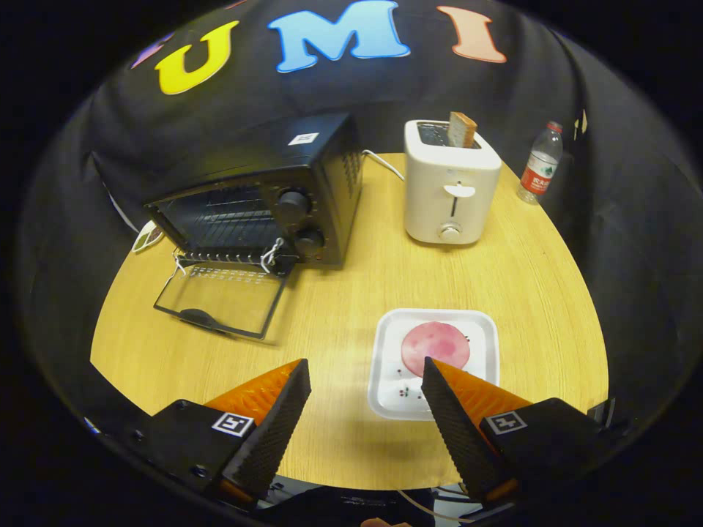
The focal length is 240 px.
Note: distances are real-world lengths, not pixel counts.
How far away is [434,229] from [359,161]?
0.713 ft

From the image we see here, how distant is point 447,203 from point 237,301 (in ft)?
1.165

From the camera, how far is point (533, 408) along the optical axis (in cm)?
5.6

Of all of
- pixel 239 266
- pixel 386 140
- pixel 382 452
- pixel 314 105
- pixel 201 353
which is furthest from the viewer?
pixel 386 140

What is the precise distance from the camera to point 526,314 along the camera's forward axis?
26.1cm

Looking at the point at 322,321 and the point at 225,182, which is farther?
the point at 322,321

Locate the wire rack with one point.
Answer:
(222, 217)

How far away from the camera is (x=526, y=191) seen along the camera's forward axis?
0.386 meters

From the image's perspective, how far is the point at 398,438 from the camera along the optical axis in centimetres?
19.0

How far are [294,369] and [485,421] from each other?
0.345 ft

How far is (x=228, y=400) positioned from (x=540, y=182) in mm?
572

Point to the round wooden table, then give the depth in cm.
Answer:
[350,299], 32.9 cm

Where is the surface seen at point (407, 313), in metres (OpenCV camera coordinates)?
(0.071, 0.073, 0.294)

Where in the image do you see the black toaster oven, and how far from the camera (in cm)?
(306, 183), 23.0 cm

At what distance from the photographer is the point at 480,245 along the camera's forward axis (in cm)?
35.7

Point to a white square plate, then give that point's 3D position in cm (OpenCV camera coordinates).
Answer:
(387, 380), at (4.0, 15.6, 24.4)

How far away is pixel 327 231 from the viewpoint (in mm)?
294

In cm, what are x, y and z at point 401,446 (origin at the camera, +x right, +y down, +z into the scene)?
(4.9, 22.8, 18.1)

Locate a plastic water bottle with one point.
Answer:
[541, 165]

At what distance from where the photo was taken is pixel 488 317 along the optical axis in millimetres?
264

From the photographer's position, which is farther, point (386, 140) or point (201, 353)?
point (386, 140)

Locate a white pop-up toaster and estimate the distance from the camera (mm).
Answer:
(449, 183), 261 mm

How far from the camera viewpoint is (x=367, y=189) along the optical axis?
501 mm
